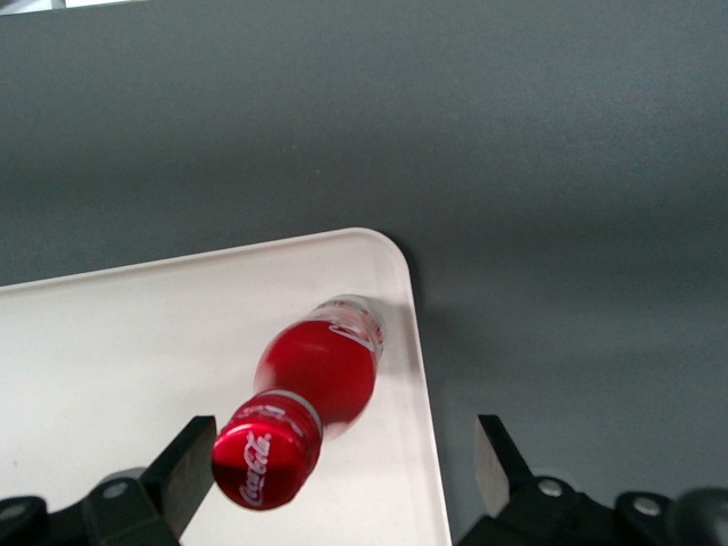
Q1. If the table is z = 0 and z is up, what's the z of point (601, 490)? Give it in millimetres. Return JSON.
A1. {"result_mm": 0}

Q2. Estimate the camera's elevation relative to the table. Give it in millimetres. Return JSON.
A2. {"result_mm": 292}

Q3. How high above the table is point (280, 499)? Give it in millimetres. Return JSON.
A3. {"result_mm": 182}

